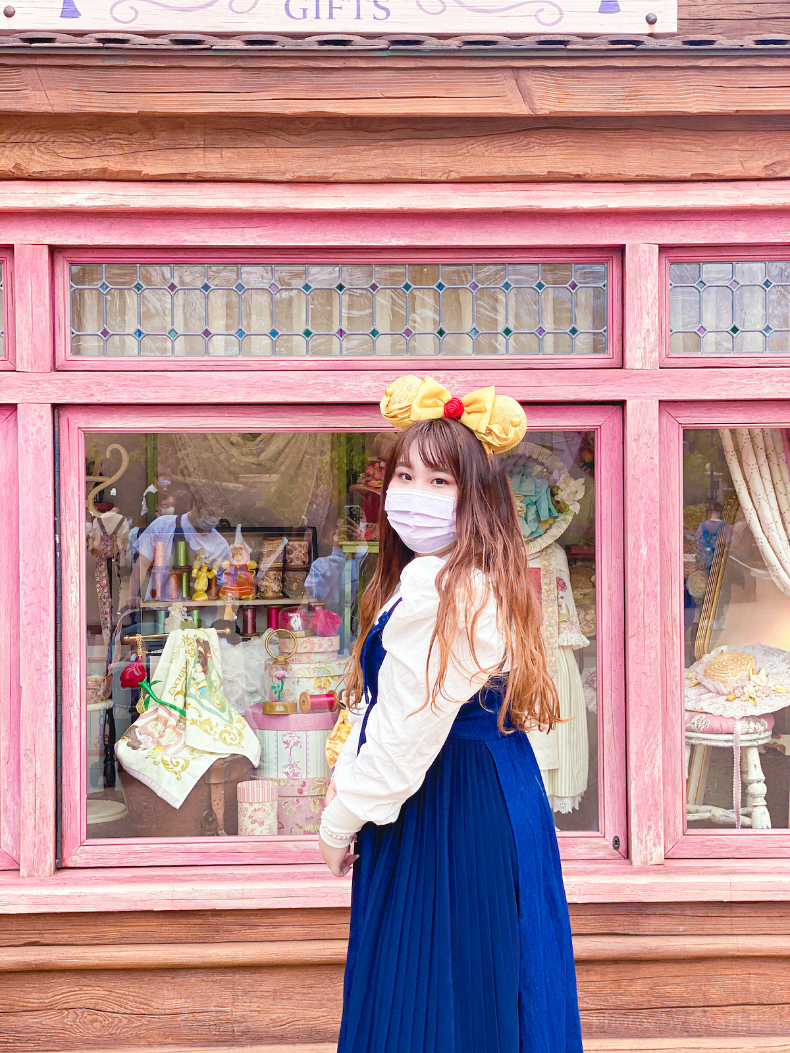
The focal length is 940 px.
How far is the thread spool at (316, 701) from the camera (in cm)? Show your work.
Endpoints: (298, 701), (339, 701)
Physical size: about 15.6 cm
Size in pixels = 339 - 298 = 41 px
Depth = focal length * physical size / size in pixels = 940 * 15.6 / 41 = 357.7 cm
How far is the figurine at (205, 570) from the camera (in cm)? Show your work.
Endpoints: (203, 547), (195, 600)
Physical size: about 20.1 cm
Size in pixels = sqrt((203 - 195)^2 + (600 - 547)^2) = 54 px
Depth = focal length * physical size / size in pixels = 940 * 20.1 / 54 = 349.9 cm
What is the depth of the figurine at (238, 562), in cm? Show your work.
Endpoints: (239, 524), (233, 596)
Physical size: about 27.5 cm
Size in pixels = sqrt((239 - 233)^2 + (596 - 524)^2) = 72 px
Depth = focal length * physical size / size in pixels = 940 * 27.5 / 72 = 359.0 cm
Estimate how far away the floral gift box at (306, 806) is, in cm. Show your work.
Endpoints: (303, 778), (303, 834)
Physical size: about 20.6 cm
Size in pixels = 834 - 778 = 56 px
Depth = focal length * physical size / size in pixels = 940 * 20.6 / 56 = 345.8 cm
